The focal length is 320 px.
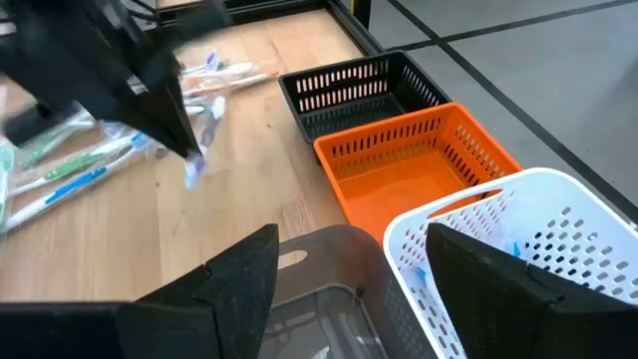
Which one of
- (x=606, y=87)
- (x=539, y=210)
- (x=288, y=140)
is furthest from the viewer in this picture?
(x=606, y=87)

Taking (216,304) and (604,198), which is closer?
(216,304)

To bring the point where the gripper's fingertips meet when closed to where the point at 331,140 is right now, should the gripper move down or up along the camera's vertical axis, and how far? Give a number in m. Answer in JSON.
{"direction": "up", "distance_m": 0.055}

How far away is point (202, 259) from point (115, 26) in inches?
7.35

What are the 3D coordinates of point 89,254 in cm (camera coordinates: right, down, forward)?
(-20.8, 6.6, 28.6)

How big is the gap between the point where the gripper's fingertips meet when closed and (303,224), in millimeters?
194

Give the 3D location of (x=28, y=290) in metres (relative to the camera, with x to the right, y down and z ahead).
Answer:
(-0.245, 0.091, 0.267)

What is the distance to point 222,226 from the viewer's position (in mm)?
301

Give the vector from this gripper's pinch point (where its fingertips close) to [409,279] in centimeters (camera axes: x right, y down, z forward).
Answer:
(6.1, 6.1, 15.0)

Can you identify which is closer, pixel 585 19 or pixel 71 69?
pixel 71 69

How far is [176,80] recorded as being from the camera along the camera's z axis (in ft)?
0.842

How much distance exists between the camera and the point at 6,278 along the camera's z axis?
0.899 feet

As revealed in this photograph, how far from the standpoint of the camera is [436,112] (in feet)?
1.009

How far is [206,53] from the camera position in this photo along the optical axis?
484 millimetres

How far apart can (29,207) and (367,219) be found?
1.073 ft

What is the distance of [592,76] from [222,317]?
7.999 ft

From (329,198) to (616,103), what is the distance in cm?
209.2

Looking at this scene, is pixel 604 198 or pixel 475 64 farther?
pixel 475 64

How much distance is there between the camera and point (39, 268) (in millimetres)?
279

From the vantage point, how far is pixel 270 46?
1.616 feet

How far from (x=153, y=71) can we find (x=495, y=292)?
24.0cm

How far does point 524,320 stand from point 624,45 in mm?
2826

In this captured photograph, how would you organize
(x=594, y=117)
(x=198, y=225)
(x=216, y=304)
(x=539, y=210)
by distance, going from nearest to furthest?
(x=216, y=304)
(x=539, y=210)
(x=198, y=225)
(x=594, y=117)

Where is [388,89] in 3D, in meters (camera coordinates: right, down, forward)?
(0.085, -0.115, 0.402)

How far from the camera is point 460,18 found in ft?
7.456

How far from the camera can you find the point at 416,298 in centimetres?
25.1

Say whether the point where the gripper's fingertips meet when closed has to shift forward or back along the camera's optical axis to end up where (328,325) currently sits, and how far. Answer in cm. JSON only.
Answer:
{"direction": "forward", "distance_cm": 13.6}
